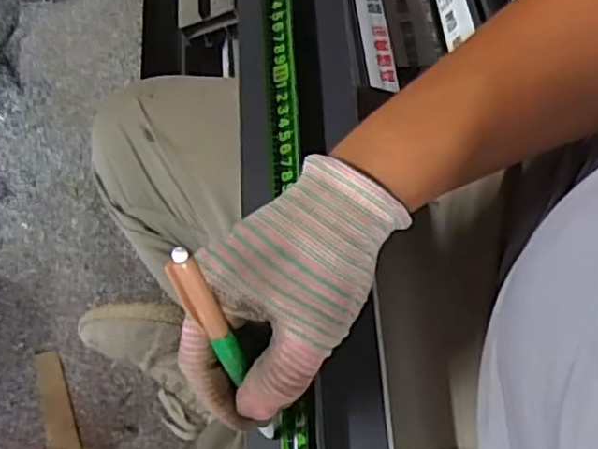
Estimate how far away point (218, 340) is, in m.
0.30
